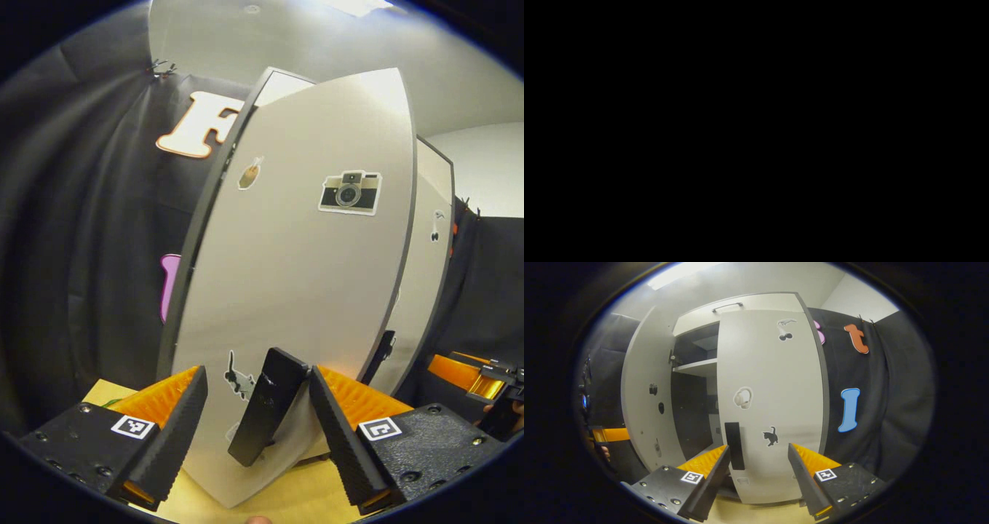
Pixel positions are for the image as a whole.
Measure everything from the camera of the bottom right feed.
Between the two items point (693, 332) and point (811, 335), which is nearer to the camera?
point (811, 335)

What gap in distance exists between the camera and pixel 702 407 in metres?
0.610

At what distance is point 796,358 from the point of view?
267 millimetres

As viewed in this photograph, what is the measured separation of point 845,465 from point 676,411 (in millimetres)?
530

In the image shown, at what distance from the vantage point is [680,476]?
0.192ft

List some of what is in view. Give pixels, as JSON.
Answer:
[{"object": "counter", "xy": [757, 515]}]

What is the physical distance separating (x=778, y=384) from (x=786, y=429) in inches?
4.79

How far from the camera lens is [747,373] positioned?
0.869 ft

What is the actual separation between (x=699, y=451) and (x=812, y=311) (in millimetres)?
1290

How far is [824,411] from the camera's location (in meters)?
0.265

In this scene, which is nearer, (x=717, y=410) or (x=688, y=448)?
(x=688, y=448)

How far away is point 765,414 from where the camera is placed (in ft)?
0.867

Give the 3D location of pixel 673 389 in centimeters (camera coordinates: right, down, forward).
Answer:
(-33.3, -2.2, 40.6)

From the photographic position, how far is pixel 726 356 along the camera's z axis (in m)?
0.265

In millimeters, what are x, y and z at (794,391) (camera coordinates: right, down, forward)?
(86, -5, 265)

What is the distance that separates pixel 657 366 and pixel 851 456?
128.1 centimetres

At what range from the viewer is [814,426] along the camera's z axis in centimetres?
26.3
